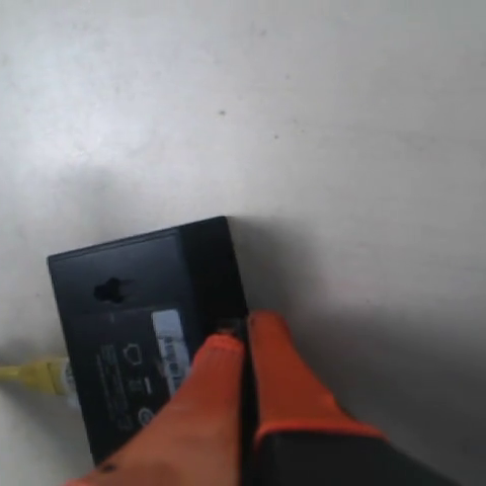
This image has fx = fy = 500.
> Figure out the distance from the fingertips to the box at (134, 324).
3.1 cm
